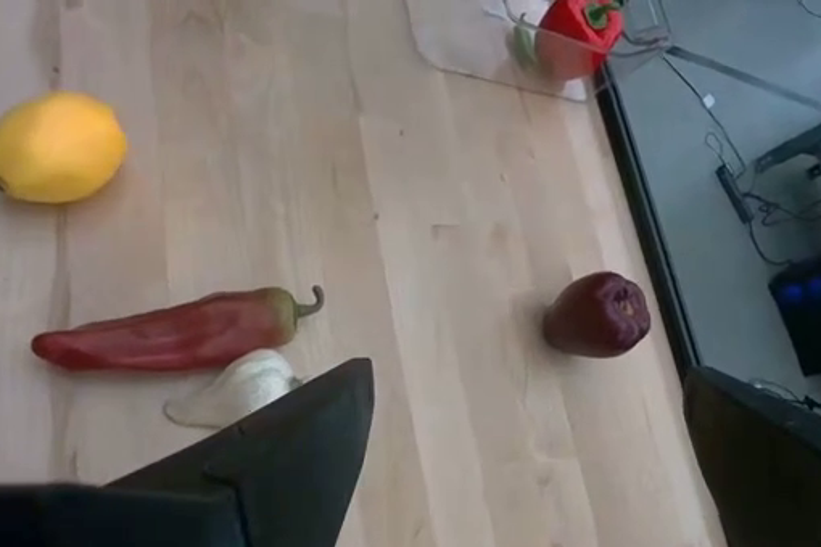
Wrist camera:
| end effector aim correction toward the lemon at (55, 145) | 0.23 m to the left, 0.03 m up |
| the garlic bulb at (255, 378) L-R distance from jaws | 0.14 m to the left |
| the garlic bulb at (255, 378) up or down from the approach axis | Down |
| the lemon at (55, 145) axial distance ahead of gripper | 0.17 m |
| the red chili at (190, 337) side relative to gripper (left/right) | Left |
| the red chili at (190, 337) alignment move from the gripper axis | 0.17 m to the left, 0.07 m down |
